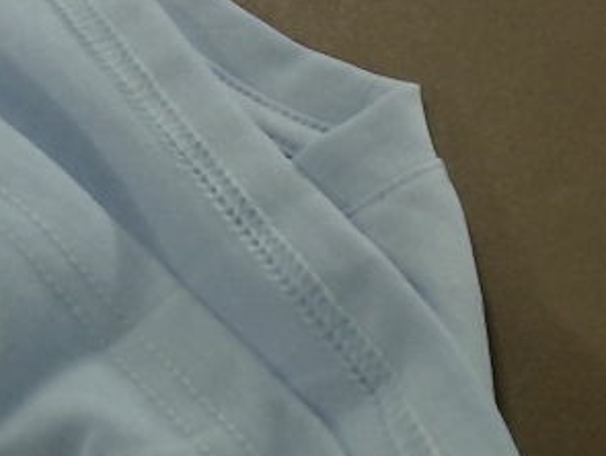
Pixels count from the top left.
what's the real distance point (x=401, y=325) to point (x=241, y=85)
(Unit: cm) 6.7
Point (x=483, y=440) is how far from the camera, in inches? 6.5
